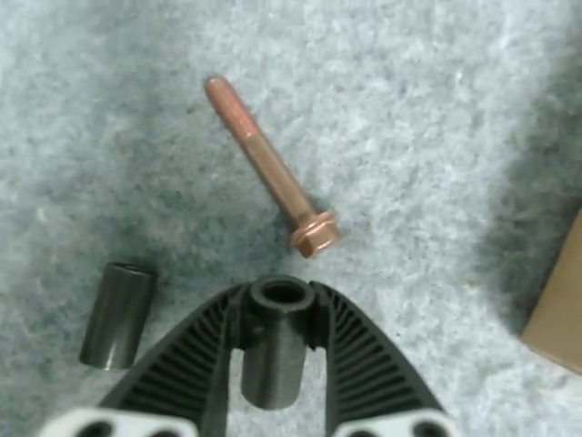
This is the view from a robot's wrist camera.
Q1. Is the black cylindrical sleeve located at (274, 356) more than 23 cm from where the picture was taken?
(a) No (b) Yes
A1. a

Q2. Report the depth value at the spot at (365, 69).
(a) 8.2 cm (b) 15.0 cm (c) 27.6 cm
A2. b

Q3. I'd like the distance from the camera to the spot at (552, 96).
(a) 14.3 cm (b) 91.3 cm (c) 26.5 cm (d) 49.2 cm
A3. a

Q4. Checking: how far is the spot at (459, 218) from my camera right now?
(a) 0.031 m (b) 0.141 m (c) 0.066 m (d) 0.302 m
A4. b

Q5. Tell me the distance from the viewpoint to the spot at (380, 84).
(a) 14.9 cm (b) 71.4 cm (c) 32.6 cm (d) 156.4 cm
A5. a

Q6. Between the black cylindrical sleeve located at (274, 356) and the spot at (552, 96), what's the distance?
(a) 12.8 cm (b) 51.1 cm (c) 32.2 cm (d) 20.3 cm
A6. a

